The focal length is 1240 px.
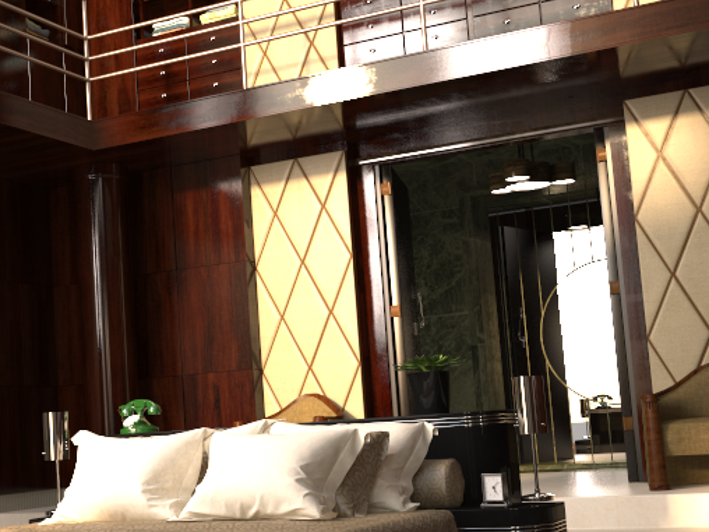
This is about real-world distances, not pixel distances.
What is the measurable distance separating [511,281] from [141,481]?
16.4 feet

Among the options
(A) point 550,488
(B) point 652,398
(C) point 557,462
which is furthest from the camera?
(C) point 557,462

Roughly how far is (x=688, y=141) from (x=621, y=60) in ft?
2.03

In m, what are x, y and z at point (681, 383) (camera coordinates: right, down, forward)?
(1.50, 0.54, 5.89)

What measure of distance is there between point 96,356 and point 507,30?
2834 mm

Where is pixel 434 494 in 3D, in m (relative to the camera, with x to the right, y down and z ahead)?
(0.25, 0.72, 3.91)

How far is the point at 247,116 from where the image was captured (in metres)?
6.24

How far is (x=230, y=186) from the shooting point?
6.99m

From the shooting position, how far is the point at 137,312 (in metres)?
7.17

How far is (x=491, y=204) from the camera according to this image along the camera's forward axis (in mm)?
8487

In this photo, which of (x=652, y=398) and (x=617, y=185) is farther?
(x=617, y=185)

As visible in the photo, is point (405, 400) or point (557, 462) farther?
point (557, 462)

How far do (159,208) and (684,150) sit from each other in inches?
115

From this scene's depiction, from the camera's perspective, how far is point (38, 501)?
7.08 m

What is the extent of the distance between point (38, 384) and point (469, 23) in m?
3.22

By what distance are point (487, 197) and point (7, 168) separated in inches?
128

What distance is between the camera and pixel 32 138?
6252 mm

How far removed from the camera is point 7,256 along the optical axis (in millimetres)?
7057

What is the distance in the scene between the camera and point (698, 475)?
19.2 ft

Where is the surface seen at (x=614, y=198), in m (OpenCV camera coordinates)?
(1.30, -0.34, 6.38)

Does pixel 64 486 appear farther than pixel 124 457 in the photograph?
Yes

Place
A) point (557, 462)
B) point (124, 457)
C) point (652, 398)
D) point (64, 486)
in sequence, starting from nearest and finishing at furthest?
point (124, 457)
point (652, 398)
point (64, 486)
point (557, 462)

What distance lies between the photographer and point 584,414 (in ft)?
26.6
